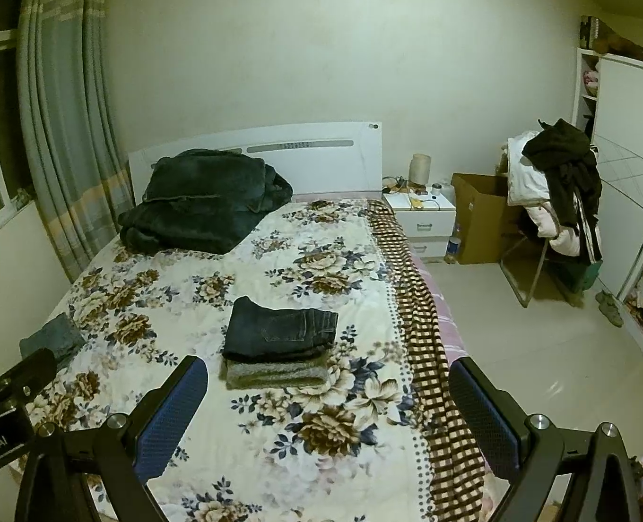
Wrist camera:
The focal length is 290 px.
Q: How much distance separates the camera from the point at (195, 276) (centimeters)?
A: It's 121.2 cm away.
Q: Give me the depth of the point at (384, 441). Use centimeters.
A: I'd estimate 61.5 cm.
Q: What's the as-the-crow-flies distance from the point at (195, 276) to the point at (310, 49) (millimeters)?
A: It's about 1581 mm.
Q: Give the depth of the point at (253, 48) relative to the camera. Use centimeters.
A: 152.6 cm or so.
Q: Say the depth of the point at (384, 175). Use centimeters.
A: It's about 206.2 cm away.
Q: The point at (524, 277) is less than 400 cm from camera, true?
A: yes
